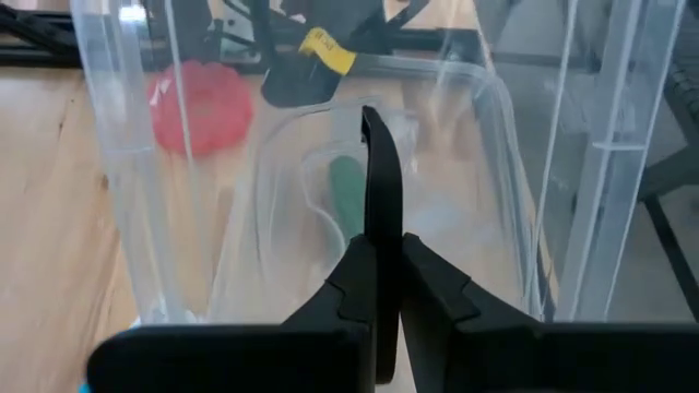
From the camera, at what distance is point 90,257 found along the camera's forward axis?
1.131ft

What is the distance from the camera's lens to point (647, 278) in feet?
4.272

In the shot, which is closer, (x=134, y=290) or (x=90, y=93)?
(x=134, y=290)

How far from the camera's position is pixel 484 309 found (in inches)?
2.52

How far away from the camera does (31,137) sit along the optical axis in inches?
15.49

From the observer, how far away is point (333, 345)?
3.4 cm

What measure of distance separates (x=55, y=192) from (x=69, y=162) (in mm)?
37

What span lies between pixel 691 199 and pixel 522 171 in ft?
5.339

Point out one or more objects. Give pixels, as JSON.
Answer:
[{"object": "dark green soft cloth bandage", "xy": [348, 195]}]

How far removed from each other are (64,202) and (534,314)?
50.3cm

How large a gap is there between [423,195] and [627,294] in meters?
1.305

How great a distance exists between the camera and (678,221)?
1.432 metres

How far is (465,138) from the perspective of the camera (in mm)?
456

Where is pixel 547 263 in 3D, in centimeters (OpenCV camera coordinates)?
(22.2, 7.6, 39.2)

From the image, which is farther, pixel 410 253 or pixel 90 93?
pixel 90 93

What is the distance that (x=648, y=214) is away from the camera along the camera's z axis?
1.428 m

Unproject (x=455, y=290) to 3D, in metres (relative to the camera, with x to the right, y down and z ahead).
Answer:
(0.022, 0.019, 0.071)

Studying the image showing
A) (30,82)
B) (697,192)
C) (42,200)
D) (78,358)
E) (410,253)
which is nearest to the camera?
(410,253)
